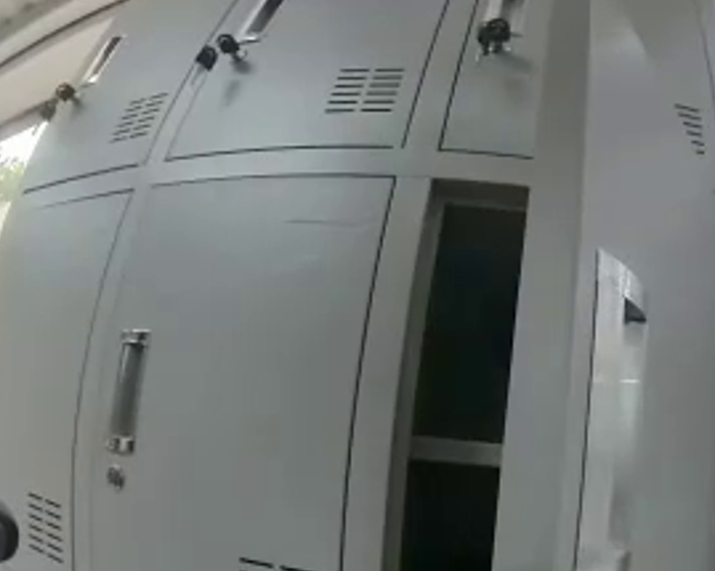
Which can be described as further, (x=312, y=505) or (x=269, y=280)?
(x=269, y=280)

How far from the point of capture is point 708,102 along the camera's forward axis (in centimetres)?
30.7

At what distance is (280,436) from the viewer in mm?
308

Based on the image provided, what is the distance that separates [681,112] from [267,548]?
21.06 inches

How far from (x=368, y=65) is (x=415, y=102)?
8.0 cm

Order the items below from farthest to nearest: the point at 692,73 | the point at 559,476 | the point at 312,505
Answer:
the point at 692,73 > the point at 312,505 > the point at 559,476

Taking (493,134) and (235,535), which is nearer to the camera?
(235,535)

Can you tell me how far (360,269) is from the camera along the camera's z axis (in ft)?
1.105

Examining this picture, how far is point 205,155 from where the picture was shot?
1.465 ft

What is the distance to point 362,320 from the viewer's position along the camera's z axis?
0.320m

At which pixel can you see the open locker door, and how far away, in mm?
(543, 320), 103 mm

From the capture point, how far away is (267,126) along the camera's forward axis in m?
0.434

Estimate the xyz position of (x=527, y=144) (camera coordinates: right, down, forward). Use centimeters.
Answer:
(13.8, -13.0, 33.8)

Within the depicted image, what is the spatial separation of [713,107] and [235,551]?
0.599m

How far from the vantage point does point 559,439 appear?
89 millimetres

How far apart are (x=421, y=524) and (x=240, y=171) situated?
1.169 ft

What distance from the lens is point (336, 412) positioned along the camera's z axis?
300 millimetres

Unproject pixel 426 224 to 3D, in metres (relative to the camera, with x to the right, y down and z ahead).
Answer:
(0.054, -0.050, 0.337)
